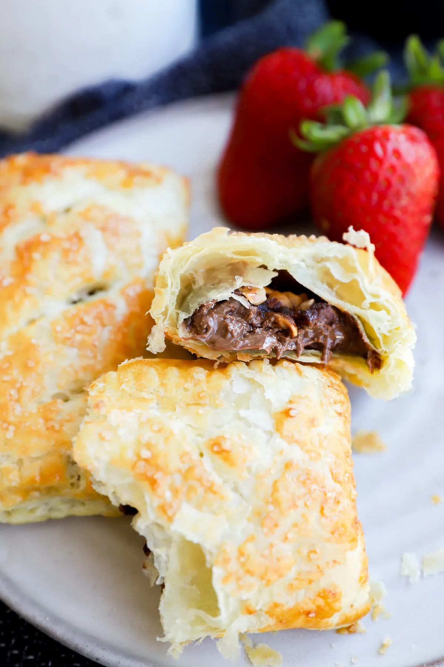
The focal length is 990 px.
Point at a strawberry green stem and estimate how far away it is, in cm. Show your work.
Position in the image: (351, 118)
Opposite edges: (295, 145), (404, 99)
Size in pixels = √((404 − 295)² + (145 − 99)²) = 118 px
True size ≈ 3.4 cm
Distance = focal length × true size ÷ size in pixels = 990 × 3.4 ÷ 118 = 28.5 cm
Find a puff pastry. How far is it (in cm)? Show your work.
Position in the image: (234, 491)
Opposite edges: (134, 361), (336, 627)
Size in pixels = √((336 − 134)² + (627 − 361)²) = 334 px
True size ≈ 7.4 cm
Distance = focal length × true size ÷ size in pixels = 990 × 7.4 ÷ 334 = 21.9 cm
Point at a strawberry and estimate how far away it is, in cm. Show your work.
Position in the image: (373, 178)
Opposite edges: (347, 98), (409, 284)
Size in pixels = √((409 − 347)² + (284 − 98)²) = 196 px
True size ≈ 5.5 cm
Distance = focal length × true size ÷ size in pixels = 990 × 5.5 ÷ 196 = 27.8 cm
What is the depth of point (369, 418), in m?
0.269
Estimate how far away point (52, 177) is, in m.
0.278
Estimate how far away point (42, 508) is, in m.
0.247
